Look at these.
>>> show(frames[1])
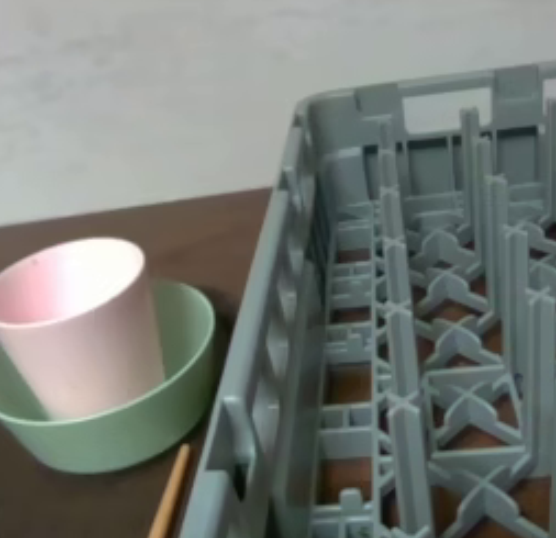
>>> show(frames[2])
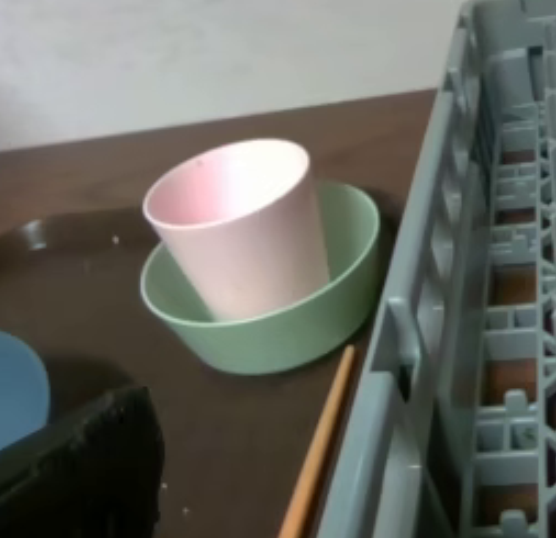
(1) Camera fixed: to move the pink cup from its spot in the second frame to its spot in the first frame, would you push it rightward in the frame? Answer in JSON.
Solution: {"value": "no"}
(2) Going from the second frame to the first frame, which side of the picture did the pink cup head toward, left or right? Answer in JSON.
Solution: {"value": "left"}
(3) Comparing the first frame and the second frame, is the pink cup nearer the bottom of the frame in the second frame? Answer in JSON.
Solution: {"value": "no"}
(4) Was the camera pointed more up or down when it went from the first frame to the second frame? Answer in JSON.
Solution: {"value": "down"}
